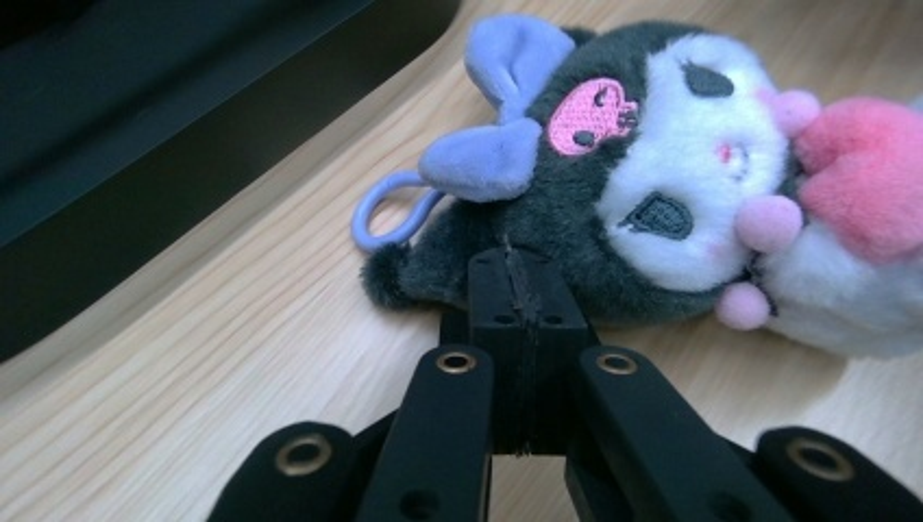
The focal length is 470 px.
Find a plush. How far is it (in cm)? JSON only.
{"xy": [834, 288], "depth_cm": 9.0}
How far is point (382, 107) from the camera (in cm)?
16.9
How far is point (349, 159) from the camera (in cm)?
15.6
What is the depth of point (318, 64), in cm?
14.9
